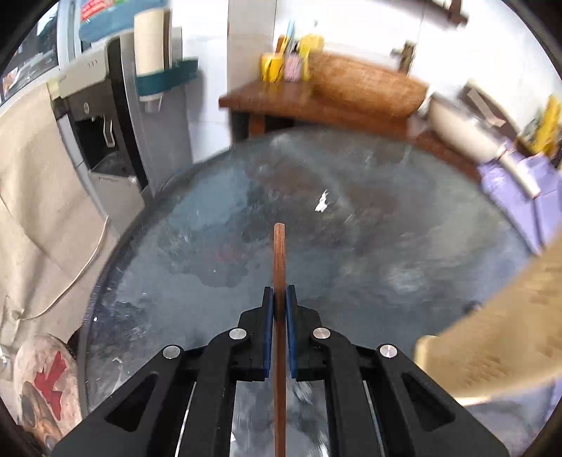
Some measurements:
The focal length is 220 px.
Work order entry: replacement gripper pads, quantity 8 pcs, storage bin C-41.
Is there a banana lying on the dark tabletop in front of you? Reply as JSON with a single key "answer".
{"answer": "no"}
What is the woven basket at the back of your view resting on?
A brown wooden surface
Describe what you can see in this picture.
A thin wooden stick is held between black gripper fingers over a dark glossy table, with a woven basket, some cups and a grey and black appliance in the background.
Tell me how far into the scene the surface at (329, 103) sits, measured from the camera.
19.6 inches
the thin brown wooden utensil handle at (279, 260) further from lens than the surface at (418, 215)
no
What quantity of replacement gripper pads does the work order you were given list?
The work order lists 8 pcs of replacement gripper pads.
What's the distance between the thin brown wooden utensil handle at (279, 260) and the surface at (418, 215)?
8.8 inches
